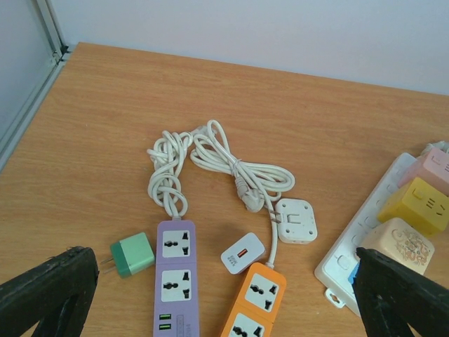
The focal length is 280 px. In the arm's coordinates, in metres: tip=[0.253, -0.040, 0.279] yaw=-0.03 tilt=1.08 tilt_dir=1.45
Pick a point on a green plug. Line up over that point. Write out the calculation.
Green plug: at (133, 254)
Spot straight below the gripper: (187, 328)
Error right in the image ≈ -0.071 m
Error up in the image ≈ 0.077 m
Image right, in the arm's axes = (cos(yaw), sin(yaw)) = (cos(-0.03), sin(-0.03)) = (1.000, -0.030)
Image up, in the arm's axes = (-sin(yaw), cos(yaw)) = (0.030, 1.000)
Move = error right × image right + error up × image up = -0.071 × (1.000, -0.030) + 0.077 × (0.030, 1.000) = (-0.069, 0.079) m
Target = tip + move = (0.253, -0.040) + (-0.069, 0.079) = (0.184, 0.039) m
Distance to move = √((-0.069)² + 0.079²) = 0.105 m
Already lined up (within 0.02 m)? 0.105 ≥ 0.02, so no
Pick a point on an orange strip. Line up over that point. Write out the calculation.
Orange strip: at (256, 302)
Spot straight below the gripper: (187, 328)
Error right in the image ≈ 0.077 m
Error up in the image ≈ 0.028 m
Image right, in the arm's axes = (cos(yaw), sin(yaw)) = (cos(-0.03), sin(-0.03)) = (1.000, -0.030)
Image up, in the arm's axes = (-sin(yaw), cos(yaw)) = (0.030, 1.000)
Move = error right × image right + error up × image up = 0.077 × (1.000, -0.030) + 0.028 × (0.030, 1.000) = (0.078, 0.026) m
Target = tip + move = (0.253, -0.040) + (0.078, 0.026) = (0.331, -0.014) m
Distance to move = √(0.078² + 0.026²) = 0.082 m
Already lined up (within 0.02 m)? 0.082 ≥ 0.02, so no
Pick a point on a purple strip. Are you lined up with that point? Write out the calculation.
Purple strip: at (176, 281)
Spot straight below the gripper: (187, 328)
Error right in the image ≈ -0.016 m
Error up in the image ≈ 0.048 m
Image right, in the arm's axes = (cos(yaw), sin(yaw)) = (cos(-0.03), sin(-0.03)) = (1.000, -0.030)
Image up, in the arm's axes = (-sin(yaw), cos(yaw)) = (0.030, 1.000)
Move = error right × image right + error up × image up = -0.016 × (1.000, -0.030) + 0.048 × (0.030, 1.000) = (-0.015, 0.048) m
Target = tip + move = (0.253, -0.040) + (-0.015, 0.048) = (0.238, 0.008) m
Distance to move = √((-0.015)² + 0.048²) = 0.050 m
Lined up (within 0.02 m)? 0.050 ≥ 0.02, so no
